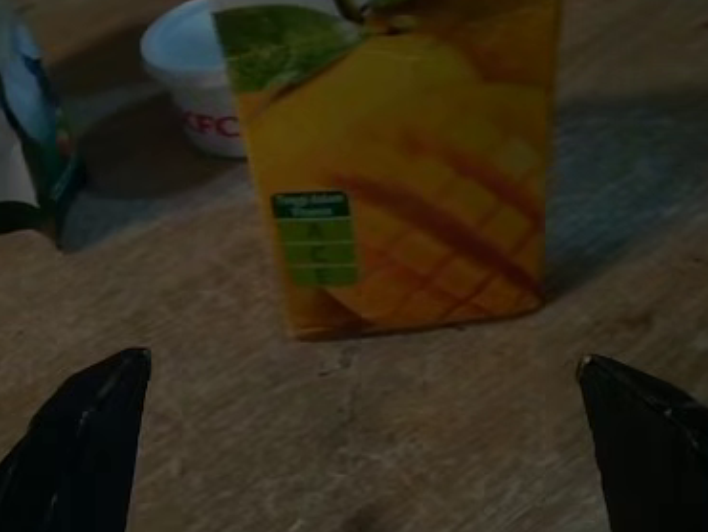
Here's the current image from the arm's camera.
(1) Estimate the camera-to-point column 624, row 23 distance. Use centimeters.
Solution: approximately 36.0 centimeters
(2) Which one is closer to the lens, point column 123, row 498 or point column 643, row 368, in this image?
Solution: point column 123, row 498
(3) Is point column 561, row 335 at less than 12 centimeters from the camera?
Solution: no
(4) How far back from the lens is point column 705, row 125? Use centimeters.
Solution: approximately 29.4 centimeters
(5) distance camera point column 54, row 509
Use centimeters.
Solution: approximately 7.3 centimeters
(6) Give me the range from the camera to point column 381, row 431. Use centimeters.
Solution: approximately 21.1 centimeters
